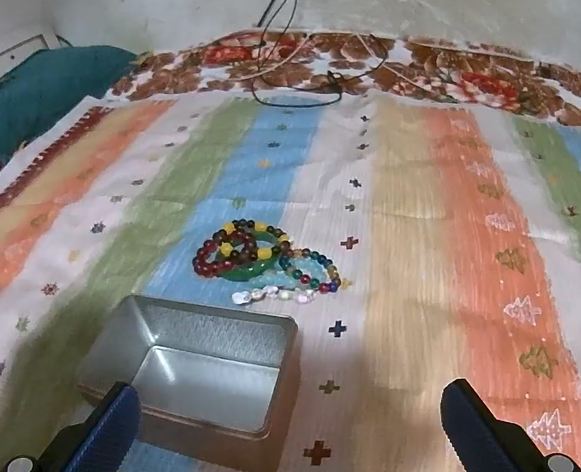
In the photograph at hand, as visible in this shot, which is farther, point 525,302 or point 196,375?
point 525,302

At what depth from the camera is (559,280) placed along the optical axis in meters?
0.35

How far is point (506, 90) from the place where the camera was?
0.75m

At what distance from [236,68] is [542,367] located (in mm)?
917

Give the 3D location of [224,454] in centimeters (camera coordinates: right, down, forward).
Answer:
(-4.4, 13.9, 21.5)

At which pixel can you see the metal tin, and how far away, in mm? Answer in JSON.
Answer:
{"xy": [195, 371], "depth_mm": 295}

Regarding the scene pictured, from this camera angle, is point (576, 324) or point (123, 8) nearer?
point (576, 324)

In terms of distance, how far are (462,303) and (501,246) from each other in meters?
0.11

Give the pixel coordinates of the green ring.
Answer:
(248, 270)

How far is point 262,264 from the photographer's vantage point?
380 mm

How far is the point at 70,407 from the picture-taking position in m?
0.26

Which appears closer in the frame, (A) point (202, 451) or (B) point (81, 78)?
(A) point (202, 451)

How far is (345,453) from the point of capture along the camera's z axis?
0.758 feet

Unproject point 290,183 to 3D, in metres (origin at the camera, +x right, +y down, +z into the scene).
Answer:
(0.000, -0.069, 0.501)

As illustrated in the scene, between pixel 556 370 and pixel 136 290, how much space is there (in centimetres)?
41.5

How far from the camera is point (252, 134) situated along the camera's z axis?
0.64 meters

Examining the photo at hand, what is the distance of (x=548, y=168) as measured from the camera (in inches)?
21.12

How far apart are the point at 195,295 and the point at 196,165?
26.6 cm

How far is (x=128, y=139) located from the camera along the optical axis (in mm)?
681
